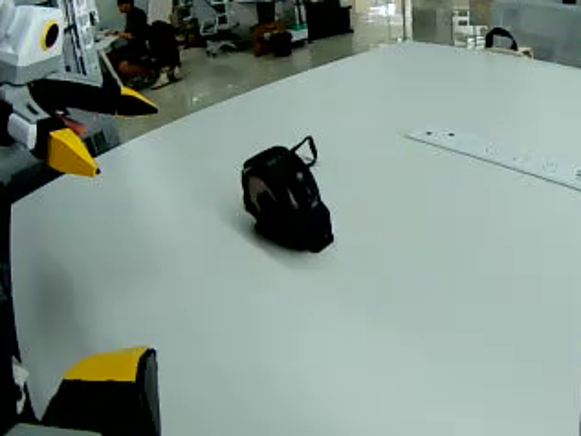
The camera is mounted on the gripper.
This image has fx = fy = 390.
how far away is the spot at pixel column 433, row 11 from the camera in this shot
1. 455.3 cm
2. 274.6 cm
1

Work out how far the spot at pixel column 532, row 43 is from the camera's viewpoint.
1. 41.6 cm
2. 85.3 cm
2

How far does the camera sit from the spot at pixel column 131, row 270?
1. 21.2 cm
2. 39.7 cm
2

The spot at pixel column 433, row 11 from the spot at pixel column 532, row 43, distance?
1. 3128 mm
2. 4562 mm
2

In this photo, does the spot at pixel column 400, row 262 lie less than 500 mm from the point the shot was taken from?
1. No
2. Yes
2

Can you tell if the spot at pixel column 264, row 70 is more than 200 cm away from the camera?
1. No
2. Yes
2

